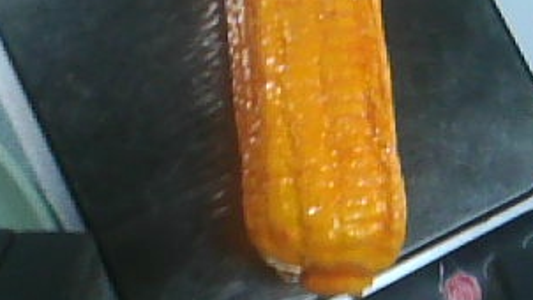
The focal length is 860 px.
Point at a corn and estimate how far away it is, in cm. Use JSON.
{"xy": [311, 82], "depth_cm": 20.0}
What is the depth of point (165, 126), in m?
0.228
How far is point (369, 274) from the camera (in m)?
0.199
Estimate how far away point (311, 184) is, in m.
0.194
